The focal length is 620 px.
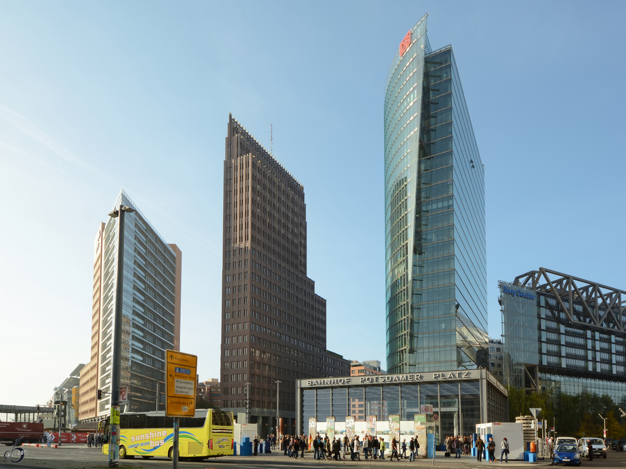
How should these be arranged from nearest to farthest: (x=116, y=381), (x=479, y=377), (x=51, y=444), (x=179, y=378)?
(x=179, y=378) < (x=116, y=381) < (x=479, y=377) < (x=51, y=444)

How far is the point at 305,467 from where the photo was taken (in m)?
34.1

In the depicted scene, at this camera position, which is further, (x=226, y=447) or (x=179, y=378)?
(x=226, y=447)

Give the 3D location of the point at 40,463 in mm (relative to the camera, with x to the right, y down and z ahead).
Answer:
(-14170, 11942, 32250)

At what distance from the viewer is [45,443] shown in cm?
7662

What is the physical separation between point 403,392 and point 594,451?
19.4 metres

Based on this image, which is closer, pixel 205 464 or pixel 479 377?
pixel 205 464

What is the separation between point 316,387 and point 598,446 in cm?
2897

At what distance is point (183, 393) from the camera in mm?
20969

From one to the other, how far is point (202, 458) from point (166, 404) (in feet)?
78.8

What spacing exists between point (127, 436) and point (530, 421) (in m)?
30.8

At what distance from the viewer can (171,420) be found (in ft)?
134

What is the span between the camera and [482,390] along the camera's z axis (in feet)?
194

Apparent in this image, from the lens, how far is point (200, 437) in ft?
128

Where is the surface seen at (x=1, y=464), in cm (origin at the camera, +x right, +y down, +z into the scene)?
(-1668, 1232, 3319)

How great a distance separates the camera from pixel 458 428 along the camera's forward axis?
6056cm

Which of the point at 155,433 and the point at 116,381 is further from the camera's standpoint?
the point at 155,433

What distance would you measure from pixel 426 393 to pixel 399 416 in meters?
9.57

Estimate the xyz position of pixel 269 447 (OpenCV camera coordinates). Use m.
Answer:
(-4.44, 21.98, 63.88)

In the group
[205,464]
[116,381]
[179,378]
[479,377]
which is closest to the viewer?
[179,378]

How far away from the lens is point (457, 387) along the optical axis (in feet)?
199

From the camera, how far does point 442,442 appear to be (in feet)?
208

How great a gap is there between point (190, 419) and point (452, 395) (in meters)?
30.4
